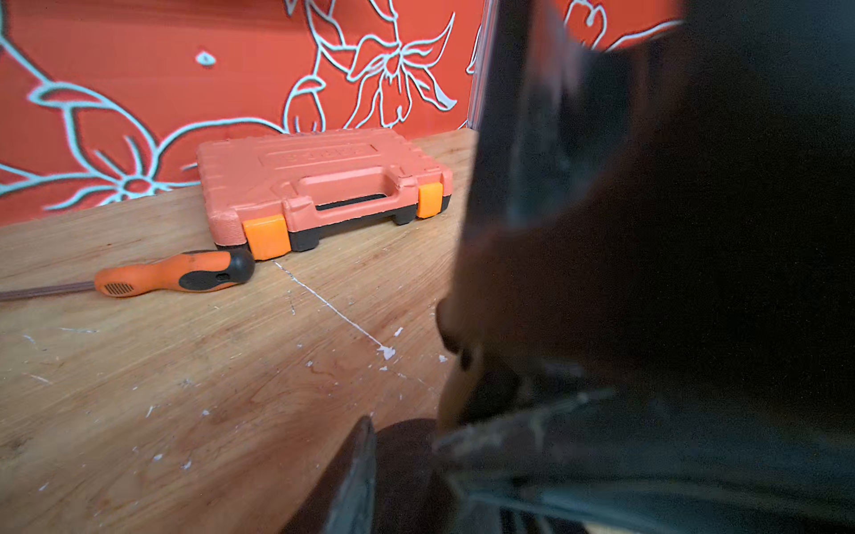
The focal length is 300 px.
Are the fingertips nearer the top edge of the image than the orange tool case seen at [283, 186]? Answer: no
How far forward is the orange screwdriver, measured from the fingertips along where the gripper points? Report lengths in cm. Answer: 15.2
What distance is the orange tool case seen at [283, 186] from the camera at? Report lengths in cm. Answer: 30.6
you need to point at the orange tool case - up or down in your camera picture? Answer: up
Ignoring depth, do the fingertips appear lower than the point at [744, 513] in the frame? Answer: no
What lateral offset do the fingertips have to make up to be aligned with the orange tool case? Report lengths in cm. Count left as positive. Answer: 15.2
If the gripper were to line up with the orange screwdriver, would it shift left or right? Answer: left
